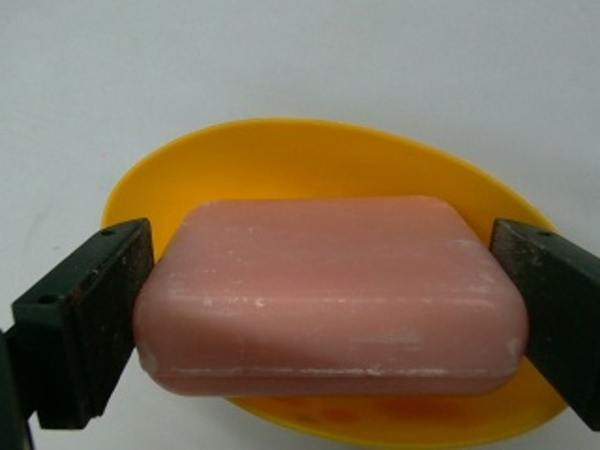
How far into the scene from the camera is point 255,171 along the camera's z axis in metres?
0.131

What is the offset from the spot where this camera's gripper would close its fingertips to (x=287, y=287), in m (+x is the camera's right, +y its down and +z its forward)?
(-0.007, 0.005, -0.041)

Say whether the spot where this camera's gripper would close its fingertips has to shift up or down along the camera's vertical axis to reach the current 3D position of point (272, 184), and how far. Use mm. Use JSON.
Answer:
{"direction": "up", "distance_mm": 20}

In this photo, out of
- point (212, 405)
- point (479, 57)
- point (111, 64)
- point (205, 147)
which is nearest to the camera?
point (205, 147)

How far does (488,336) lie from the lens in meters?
0.070

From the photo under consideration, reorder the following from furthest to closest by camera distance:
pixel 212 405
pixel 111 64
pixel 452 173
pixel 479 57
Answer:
pixel 111 64
pixel 479 57
pixel 212 405
pixel 452 173

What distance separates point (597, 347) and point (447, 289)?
25mm

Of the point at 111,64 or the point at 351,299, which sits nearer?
the point at 351,299

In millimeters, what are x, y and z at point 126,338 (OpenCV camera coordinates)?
(-35, 23, 80)

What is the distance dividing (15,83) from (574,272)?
0.928ft

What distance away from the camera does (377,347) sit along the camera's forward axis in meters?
0.069

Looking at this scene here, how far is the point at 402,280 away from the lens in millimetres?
74

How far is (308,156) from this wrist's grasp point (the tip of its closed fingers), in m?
0.030

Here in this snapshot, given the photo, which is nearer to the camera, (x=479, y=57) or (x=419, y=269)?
(x=419, y=269)

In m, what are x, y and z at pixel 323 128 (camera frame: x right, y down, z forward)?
(0.007, -0.027, 0.116)

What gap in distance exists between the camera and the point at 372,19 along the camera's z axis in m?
0.193

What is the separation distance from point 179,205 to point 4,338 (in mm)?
67

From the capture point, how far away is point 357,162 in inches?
4.60

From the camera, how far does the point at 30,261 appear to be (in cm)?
18.7

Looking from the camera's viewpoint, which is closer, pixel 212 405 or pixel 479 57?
pixel 212 405

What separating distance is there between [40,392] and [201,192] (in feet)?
0.243

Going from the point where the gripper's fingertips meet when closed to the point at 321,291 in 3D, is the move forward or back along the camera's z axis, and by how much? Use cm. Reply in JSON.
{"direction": "back", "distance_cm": 4.1}

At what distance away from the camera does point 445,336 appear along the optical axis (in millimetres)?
69

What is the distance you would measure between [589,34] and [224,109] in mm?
157

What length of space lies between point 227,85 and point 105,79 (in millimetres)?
74

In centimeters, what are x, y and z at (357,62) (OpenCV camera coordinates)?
(2.6, -7.4, 18.6)

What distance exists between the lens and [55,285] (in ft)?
0.219
